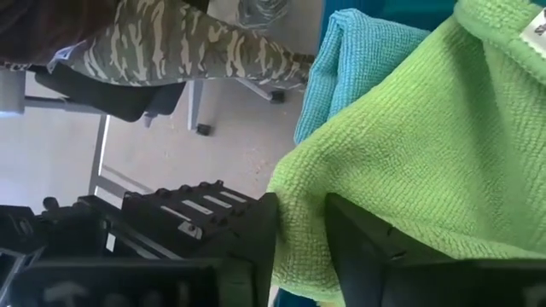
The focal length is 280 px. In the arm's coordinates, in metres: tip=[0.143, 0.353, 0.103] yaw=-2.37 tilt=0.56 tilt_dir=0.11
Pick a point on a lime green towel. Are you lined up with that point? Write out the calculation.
Lime green towel: pixel (300, 212)
Spot straight below the gripper: (300, 202)
Gap right in the picture ≈ 0.002 m
Gap up in the picture ≈ -0.002 m
Picture right, in the arm's axes = (cos(yaw), sin(yaw)) = (cos(-2.37), sin(-2.37)) = (-0.717, -0.697)
Picture up, in the arm's axes = (-sin(yaw), cos(yaw)) = (0.697, -0.717)
Move = gap right * picture right + gap up * picture up = 0.002 * (-0.717, -0.697) + (-0.002) * (0.697, -0.717) = (-0.003, 0.000) m
New position = tip + move = (0.143, 0.353) + (-0.003, 0.000) = (0.140, 0.353) m
Length of the move = sqrt((-0.003)^2 + 0.000^2) = 0.003 m
Lined up (within 0.02 m)? 0.003 < 0.02, so yes
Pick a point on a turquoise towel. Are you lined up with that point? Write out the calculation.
Turquoise towel: pixel (342, 59)
Spot straight below the gripper: (300, 202)
Gap right in the picture ≈ 0.008 m
Gap up in the picture ≈ 0.065 m
Picture right, in the arm's axes = (cos(yaw), sin(yaw)) = (cos(-2.37), sin(-2.37)) = (-0.717, -0.697)
Picture up, in the arm's axes = (-sin(yaw), cos(yaw)) = (0.697, -0.717)
Move = gap right * picture right + gap up * picture up = 0.008 * (-0.717, -0.697) + 0.065 * (0.697, -0.717) = (0.040, -0.052) m
New position = tip + move = (0.143, 0.353) + (0.040, -0.052) = (0.183, 0.301) m
Length of the move = sqrt(0.040^2 + (-0.052)^2) = 0.066 m
Lined up (within 0.02 m)? 0.066 >= 0.02, so no
